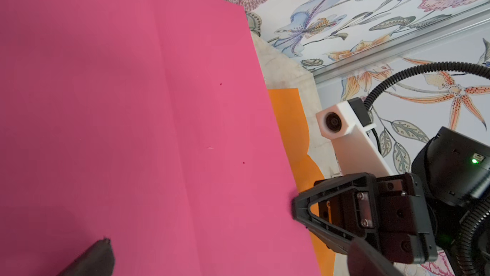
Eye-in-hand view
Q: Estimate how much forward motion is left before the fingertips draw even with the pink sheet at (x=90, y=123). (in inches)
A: 1.3 in
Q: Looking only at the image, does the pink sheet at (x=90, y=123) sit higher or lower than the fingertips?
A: higher
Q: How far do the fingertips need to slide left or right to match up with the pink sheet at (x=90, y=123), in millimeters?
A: 64 mm to the left
